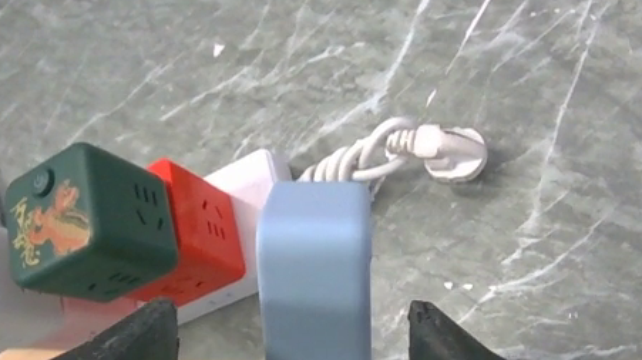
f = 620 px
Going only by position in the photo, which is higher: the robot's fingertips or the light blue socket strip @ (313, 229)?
The light blue socket strip @ (313, 229)
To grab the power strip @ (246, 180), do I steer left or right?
Left
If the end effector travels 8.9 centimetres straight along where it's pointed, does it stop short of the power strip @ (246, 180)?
Yes
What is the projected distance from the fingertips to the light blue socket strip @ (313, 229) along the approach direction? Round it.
About 1 centimetre
